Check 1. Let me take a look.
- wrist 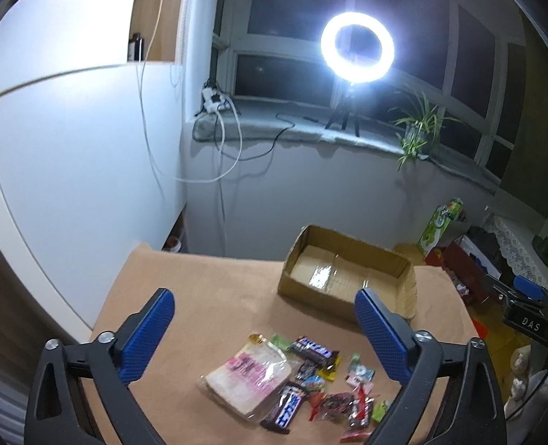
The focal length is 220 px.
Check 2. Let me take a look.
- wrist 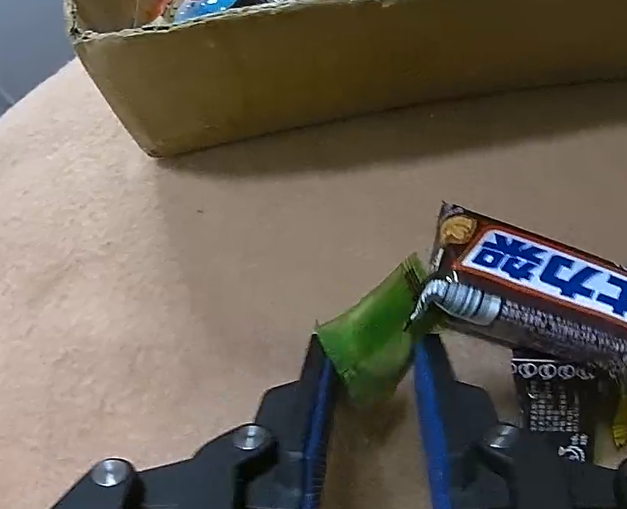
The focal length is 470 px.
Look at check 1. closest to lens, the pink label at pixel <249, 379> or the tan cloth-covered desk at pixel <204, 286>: pink label
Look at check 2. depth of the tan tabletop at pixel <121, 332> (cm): 13
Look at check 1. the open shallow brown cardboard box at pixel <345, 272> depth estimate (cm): 46
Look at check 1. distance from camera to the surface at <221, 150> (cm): 71
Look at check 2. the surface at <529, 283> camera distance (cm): 10
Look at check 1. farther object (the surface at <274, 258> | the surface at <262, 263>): surface at <274, 258>
